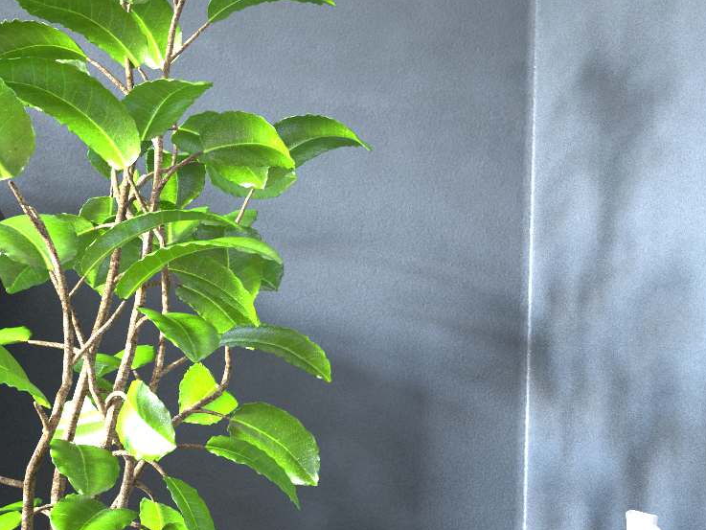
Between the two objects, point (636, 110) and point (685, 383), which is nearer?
point (685, 383)

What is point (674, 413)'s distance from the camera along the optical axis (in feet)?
5.37

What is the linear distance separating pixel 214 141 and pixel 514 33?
4.74 ft

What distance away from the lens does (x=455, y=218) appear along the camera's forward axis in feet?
7.78

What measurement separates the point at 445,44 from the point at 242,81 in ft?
2.00

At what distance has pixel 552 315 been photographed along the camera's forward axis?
2.22 meters

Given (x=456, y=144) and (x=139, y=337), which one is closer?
(x=139, y=337)

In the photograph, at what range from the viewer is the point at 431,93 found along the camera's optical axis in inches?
96.1

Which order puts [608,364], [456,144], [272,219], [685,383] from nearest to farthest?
1. [685,383]
2. [608,364]
3. [272,219]
4. [456,144]

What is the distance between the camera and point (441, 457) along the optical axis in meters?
2.21

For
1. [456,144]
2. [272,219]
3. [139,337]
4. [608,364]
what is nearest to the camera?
[608,364]

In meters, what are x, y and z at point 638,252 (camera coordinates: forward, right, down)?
(1.84, 0.63, -0.03)

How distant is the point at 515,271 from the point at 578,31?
26.3 inches

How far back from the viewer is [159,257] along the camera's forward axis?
1.09 m

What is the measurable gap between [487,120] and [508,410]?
0.83 metres

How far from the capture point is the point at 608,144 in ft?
6.70

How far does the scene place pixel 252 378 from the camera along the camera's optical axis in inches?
84.3

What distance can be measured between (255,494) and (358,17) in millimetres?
1339

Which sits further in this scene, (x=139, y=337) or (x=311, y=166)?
(x=311, y=166)

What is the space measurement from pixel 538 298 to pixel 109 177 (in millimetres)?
1190

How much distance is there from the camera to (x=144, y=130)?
137 centimetres

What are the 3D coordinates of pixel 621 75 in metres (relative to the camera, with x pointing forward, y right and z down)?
(2.03, 0.64, -0.45)

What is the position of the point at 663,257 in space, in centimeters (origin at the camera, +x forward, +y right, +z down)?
(175, 65, -2)
